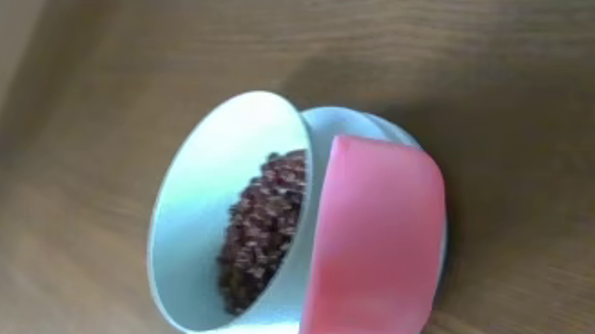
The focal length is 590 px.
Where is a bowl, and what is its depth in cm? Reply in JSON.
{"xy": [253, 126], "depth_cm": 31.3}
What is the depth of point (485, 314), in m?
0.265
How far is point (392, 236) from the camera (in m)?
0.117
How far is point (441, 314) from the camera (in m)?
0.280
